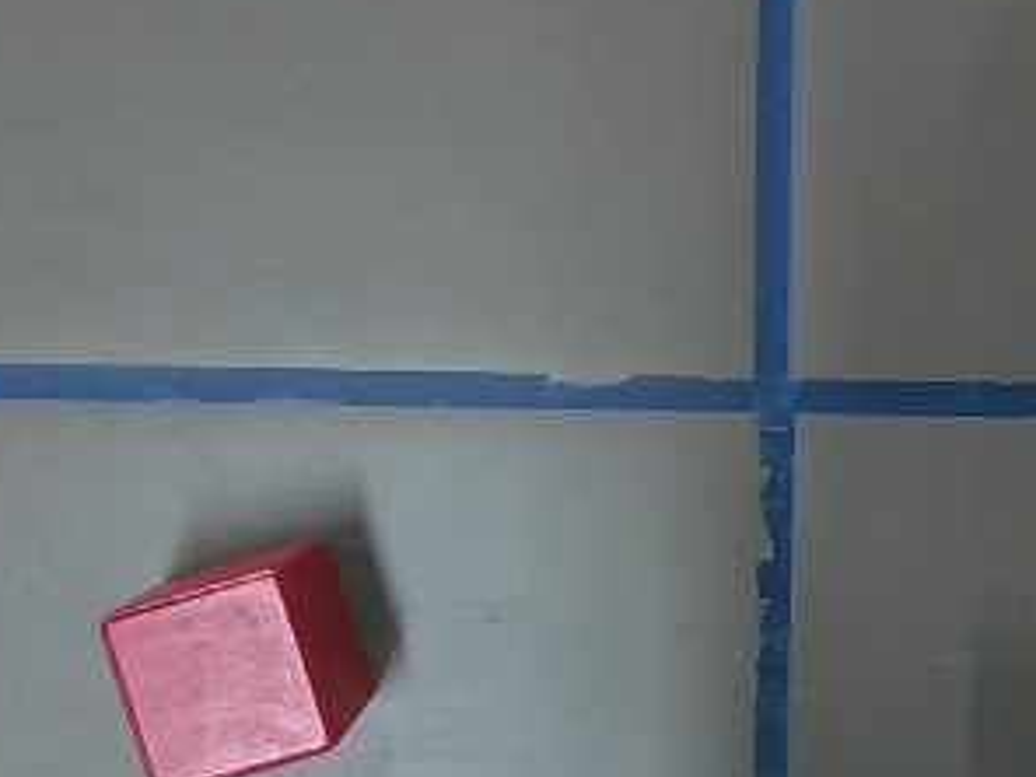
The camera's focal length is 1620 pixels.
Edge to edge, how wide is the red block at pixel (243,677)?
64 mm
